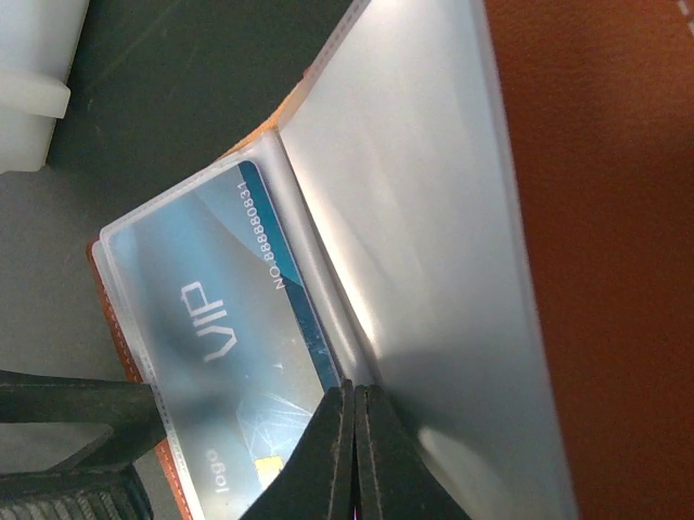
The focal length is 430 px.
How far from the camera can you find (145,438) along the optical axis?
0.426 ft

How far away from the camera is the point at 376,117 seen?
8.2 centimetres

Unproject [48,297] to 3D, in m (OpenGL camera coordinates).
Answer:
(-0.126, -0.015, -0.172)

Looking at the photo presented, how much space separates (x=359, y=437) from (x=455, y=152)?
5.1cm

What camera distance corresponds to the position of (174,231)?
0.121m

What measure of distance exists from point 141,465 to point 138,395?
0.045 meters

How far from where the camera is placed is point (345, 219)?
9.8 cm

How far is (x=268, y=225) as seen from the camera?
11.1 cm

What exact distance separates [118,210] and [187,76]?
0.053 metres

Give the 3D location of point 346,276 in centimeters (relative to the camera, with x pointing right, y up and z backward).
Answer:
(-0.2, -0.4, -10.4)

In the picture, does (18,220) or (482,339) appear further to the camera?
(18,220)

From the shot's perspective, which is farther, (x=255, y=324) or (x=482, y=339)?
(x=255, y=324)

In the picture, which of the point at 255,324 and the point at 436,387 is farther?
the point at 255,324

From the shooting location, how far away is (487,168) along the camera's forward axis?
70mm

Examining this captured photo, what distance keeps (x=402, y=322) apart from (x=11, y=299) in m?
0.188

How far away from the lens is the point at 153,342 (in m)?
0.129

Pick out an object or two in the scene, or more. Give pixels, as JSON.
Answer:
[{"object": "clear pockets", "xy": [434, 217]}]

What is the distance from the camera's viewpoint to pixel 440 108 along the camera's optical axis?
7.2cm
